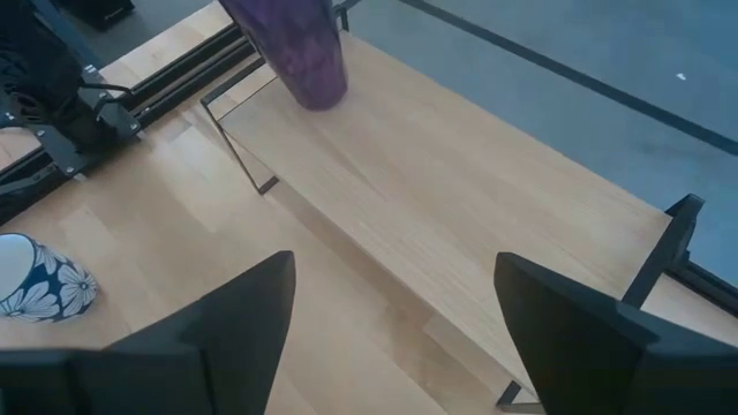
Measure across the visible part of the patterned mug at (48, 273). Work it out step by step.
Real size ≈ 8.5 cm
Edges: (48, 248), (48, 321)
Size in the image = 321 - 248 = 73 px
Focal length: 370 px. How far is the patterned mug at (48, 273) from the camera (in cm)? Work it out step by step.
Depth = focal length × real size / size in the image = 370 × 8.5 / 73 = 43.1 cm
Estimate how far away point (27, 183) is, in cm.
53.2
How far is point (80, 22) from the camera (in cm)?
208.9
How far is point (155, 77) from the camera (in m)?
0.624
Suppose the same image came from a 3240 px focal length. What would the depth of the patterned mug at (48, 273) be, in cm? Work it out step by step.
Depth = focal length × real size / size in the image = 3240 × 8.5 / 73 = 377.3 cm
